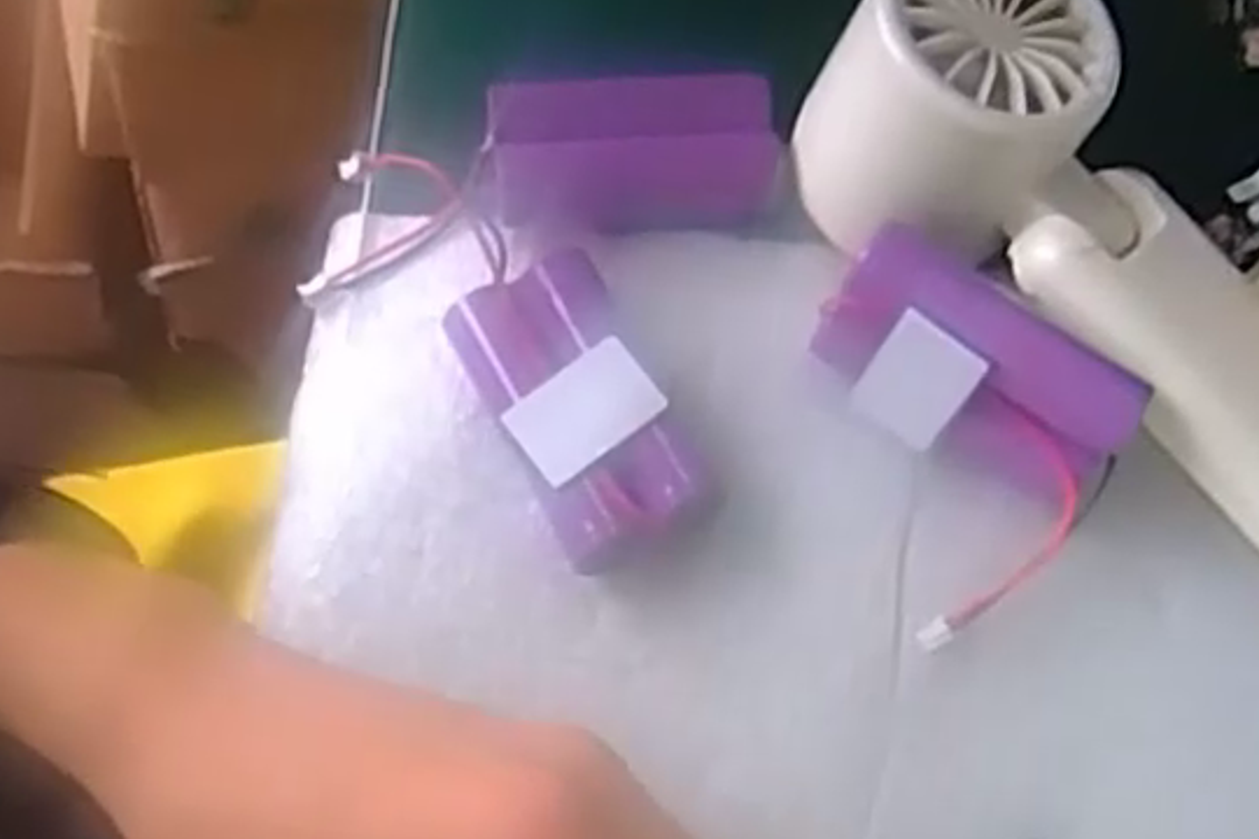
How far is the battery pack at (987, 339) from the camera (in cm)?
30.6
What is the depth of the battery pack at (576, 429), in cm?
31.2
